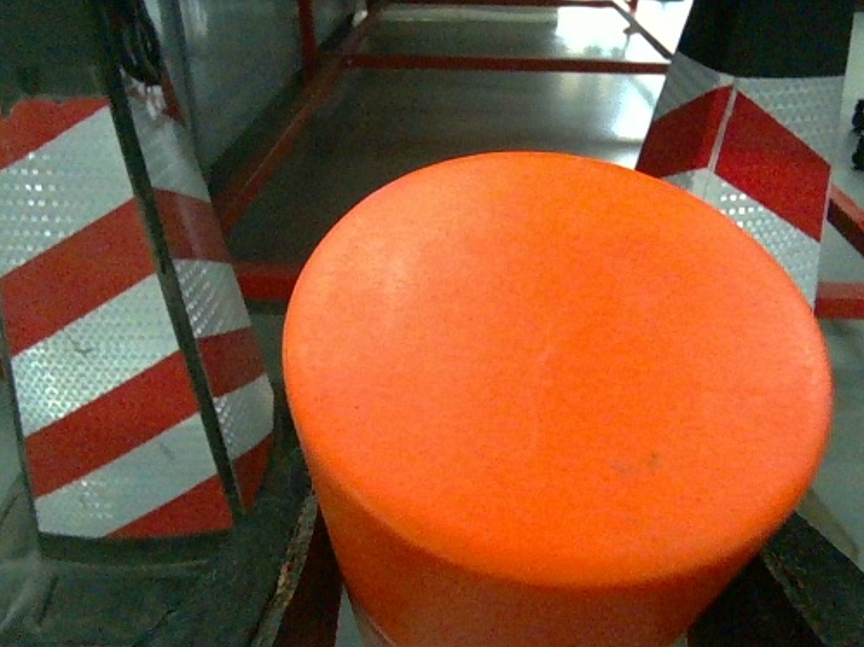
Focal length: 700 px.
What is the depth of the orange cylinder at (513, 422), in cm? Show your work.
True span ≈ 4.7 cm
Endpoints: (295, 422), (831, 422)
Span in the image = 831 − 295 = 536 px
Distance from the camera = focal length × true span / span in the image = 700 × 4.7 / 536 = 6.1 cm
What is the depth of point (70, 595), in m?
0.650
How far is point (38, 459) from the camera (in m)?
0.616
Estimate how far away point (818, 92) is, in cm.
54.3
